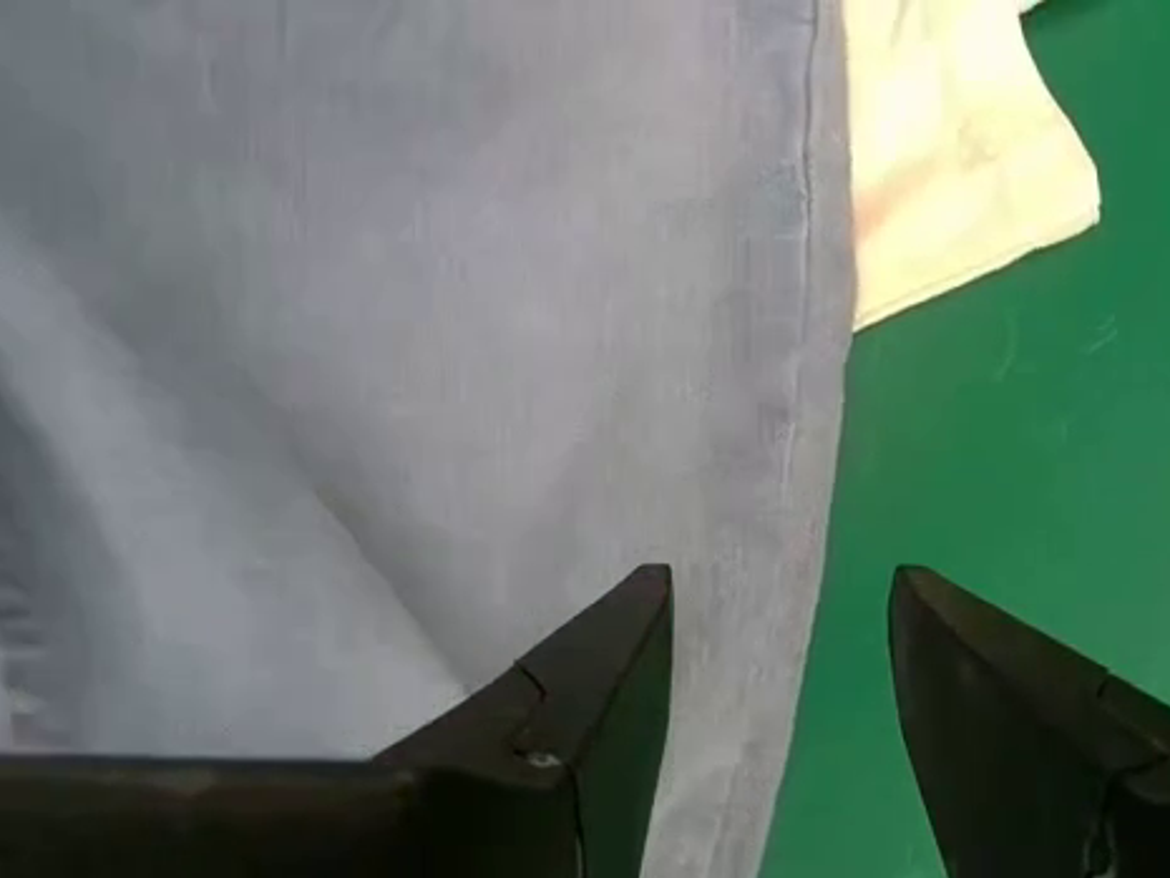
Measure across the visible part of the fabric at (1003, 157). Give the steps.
True size ≈ 7.0 cm
Opposite edges: (853, 163), (1085, 155)
Size in the image = √((1085 − 853)² + (163 − 155)²) = 232 px
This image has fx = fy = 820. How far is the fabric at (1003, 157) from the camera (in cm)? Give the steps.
Depth = focal length × true size ÷ size in the image = 820 × 7.0 ÷ 232 = 24.7 cm
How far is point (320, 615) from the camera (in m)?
0.23
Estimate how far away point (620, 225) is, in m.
0.24
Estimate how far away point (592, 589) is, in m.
0.23
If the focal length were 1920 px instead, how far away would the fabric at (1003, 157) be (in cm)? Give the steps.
Depth = focal length × true size ÷ size in the image = 1920 × 7.0 ÷ 232 = 57.9 cm
